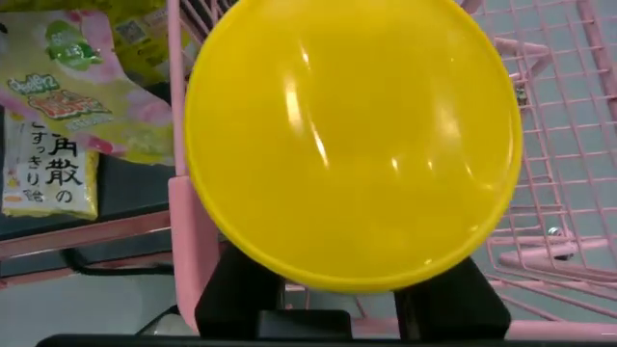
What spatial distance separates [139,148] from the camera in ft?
1.135

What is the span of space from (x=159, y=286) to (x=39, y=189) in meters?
0.609

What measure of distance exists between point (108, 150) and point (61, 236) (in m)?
0.171

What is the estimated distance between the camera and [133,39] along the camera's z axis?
339 millimetres

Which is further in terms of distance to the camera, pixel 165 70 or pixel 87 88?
pixel 165 70

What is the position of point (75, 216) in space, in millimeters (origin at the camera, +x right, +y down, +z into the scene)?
(-300, 54, 404)

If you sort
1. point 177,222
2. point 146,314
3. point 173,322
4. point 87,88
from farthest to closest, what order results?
point 146,314 > point 173,322 > point 87,88 > point 177,222

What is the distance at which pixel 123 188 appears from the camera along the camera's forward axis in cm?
40.6

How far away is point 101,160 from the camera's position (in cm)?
41.2

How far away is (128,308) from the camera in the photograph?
91.5cm

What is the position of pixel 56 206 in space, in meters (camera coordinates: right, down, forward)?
(-0.320, 0.041, 0.398)

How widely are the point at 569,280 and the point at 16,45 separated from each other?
0.568m

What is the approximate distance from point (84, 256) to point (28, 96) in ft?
2.440

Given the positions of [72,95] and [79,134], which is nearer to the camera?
[72,95]

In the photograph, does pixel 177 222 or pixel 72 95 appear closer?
pixel 177 222

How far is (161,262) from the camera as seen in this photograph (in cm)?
91.2

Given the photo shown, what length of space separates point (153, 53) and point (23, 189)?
243 mm

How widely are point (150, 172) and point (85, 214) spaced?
0.099 metres

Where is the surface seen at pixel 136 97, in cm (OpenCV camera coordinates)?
(-14.2, -6.4, 25.9)

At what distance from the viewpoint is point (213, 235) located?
163mm

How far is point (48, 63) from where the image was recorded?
23.7cm

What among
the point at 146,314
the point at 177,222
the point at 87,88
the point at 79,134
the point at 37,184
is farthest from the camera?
the point at 146,314

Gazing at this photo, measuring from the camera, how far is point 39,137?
0.401 meters
